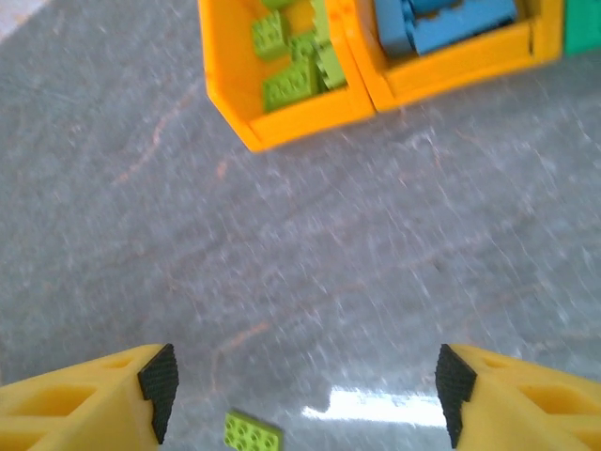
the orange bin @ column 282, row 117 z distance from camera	30cm
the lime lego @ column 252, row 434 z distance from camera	36cm
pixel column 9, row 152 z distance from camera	62cm
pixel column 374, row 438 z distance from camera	31cm
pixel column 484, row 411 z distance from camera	7cm
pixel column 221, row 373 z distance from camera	39cm
